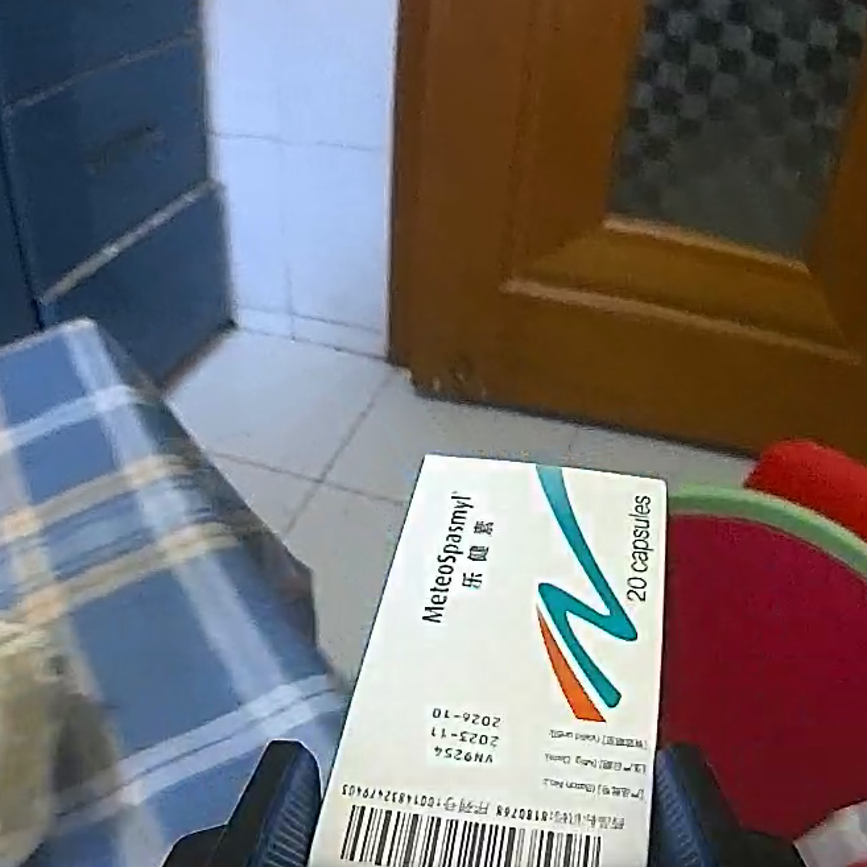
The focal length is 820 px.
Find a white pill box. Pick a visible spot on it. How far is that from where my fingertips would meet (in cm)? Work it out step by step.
Where the fingertips would meet: pixel (488, 763), depth ~ 13.1 cm
White pill box: pixel (483, 812), depth ~ 11.6 cm
Forward = object depth - fingertip depth = 11.6 - 13.1 = -1.5 cm
Right of the fingertips ~ -0.1 cm
Down from the fingertips ~ 0.4 cm
Straight-line distance = sqrt(forward**2 + right**2 + down**2) = sqrt((-1.5)**2 + (-0.1)**2 + 0.4**2) = 1.6 cm
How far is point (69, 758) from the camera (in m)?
0.18
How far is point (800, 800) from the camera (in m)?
0.41
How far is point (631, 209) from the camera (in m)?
0.92
